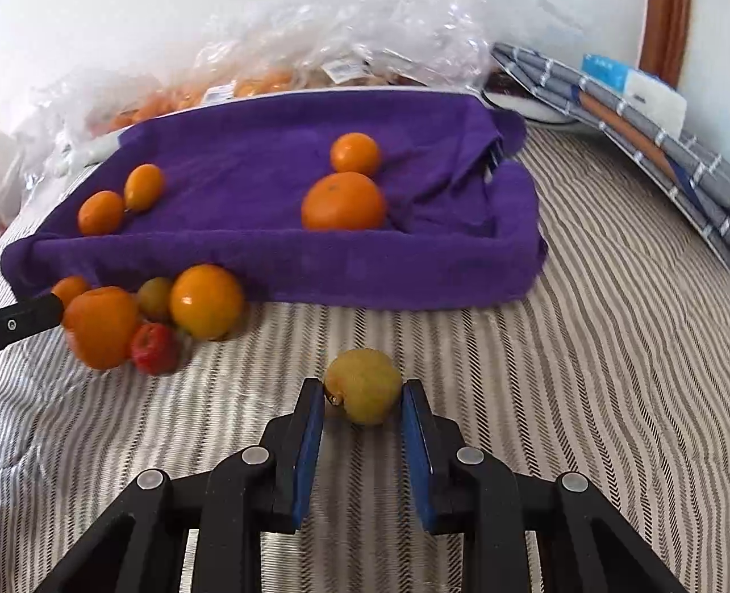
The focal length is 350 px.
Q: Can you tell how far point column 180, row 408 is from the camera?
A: Approximately 0.130 meters.
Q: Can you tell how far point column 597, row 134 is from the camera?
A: Approximately 0.285 meters.
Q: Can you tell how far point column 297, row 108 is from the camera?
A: Approximately 0.282 meters.
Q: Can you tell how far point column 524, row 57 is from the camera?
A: Approximately 0.266 meters.
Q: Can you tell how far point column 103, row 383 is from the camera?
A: Approximately 0.137 meters.
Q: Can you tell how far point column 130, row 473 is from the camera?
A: Approximately 0.108 meters.
